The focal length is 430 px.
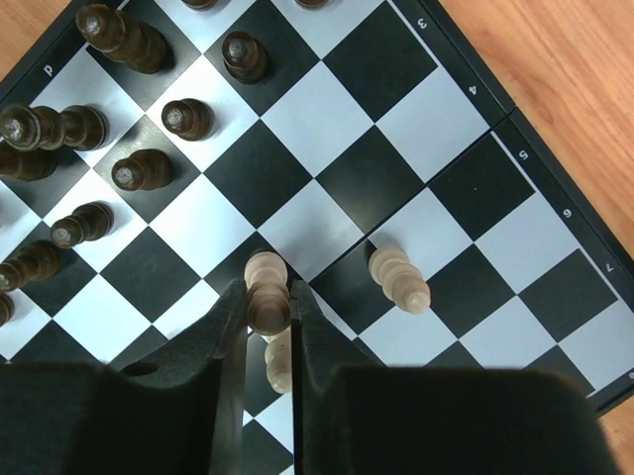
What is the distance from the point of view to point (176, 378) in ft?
0.21

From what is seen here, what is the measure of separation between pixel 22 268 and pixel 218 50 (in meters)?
0.11

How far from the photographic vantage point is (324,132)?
0.546ft

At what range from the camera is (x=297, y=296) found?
123 mm

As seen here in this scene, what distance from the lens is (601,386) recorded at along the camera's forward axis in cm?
20.2

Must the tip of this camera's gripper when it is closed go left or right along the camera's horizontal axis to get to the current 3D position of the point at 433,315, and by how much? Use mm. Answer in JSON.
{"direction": "right", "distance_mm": 66}

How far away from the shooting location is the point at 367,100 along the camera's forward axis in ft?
0.54

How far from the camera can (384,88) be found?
16.4cm

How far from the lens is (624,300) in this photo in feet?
0.63

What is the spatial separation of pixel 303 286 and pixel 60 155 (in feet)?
0.37

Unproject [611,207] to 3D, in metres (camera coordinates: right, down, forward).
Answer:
(0.131, -0.014, 0.198)

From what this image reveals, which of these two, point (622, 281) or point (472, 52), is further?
point (622, 281)

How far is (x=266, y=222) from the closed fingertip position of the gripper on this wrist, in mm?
36

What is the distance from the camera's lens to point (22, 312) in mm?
178

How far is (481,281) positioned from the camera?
18.6 cm

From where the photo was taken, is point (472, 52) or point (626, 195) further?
point (626, 195)

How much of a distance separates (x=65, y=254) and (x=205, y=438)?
145mm

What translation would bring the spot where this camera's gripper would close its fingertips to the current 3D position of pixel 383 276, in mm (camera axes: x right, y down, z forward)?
(40, -4, 11)

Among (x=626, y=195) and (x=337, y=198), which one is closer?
(x=337, y=198)

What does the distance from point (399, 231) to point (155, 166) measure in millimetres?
100

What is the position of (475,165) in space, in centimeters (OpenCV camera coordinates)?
(6.3, -2.9, 17.3)

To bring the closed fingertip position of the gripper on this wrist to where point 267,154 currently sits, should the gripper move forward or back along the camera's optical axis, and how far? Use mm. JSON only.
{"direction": "forward", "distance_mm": 19}

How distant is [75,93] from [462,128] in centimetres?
15.0

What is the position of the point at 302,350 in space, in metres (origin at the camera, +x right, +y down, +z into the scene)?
(-0.003, 0.023, 0.086)

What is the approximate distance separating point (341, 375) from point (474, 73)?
0.16 metres
